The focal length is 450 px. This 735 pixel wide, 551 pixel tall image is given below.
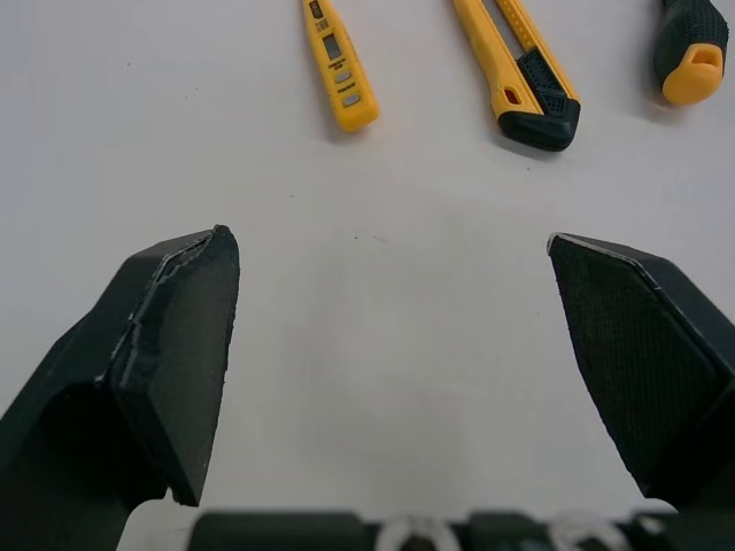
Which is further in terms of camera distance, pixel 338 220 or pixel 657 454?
pixel 338 220

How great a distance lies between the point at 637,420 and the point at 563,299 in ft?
0.102

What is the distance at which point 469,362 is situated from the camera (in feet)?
0.448

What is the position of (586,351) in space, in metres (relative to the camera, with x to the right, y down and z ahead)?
(0.041, 0.015, 0.085)

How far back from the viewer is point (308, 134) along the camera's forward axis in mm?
189

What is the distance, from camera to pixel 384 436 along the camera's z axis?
0.422 ft

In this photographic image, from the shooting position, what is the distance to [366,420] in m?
0.131

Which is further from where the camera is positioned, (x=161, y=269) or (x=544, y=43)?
(x=544, y=43)

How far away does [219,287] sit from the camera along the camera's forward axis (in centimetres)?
8.4

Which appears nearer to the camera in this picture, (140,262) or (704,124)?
(140,262)

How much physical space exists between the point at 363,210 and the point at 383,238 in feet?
0.048

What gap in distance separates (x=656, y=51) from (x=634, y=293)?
19.4 cm

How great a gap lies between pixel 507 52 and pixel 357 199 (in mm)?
101

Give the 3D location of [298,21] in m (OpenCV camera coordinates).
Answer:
(-0.035, -0.128, 0.226)

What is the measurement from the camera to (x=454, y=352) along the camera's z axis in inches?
5.48

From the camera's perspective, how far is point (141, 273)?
2.60 inches

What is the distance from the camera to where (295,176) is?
0.179m
